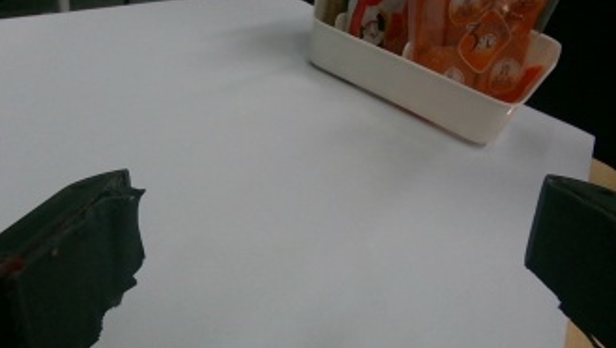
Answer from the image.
Depth to pixel (51, 70), please. In centimetres, please. Digits only. -> 31.4
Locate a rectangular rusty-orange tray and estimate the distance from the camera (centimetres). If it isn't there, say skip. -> skip
What distance is pixel (510, 249) from the camera at? In centimetres, please. Digits only. -> 28.9
